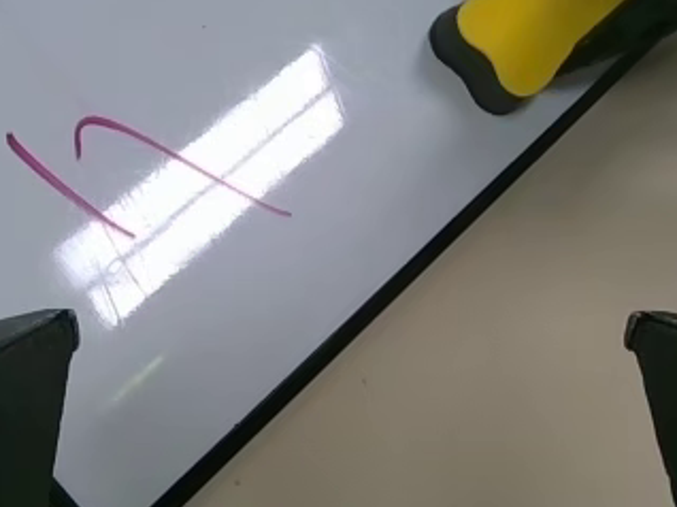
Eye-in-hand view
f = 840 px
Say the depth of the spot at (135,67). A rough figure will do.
I'd estimate 8 inches.

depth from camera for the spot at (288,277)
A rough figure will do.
Roughly 8 inches.

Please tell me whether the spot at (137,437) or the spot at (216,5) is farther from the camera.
The spot at (216,5), I'd say.

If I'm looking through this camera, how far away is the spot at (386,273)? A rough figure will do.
About 8 inches from the camera.

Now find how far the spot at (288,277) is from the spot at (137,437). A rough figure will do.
It's about 2 inches.

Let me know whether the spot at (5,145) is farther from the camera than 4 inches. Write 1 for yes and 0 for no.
1

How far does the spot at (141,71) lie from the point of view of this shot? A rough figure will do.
8 inches.

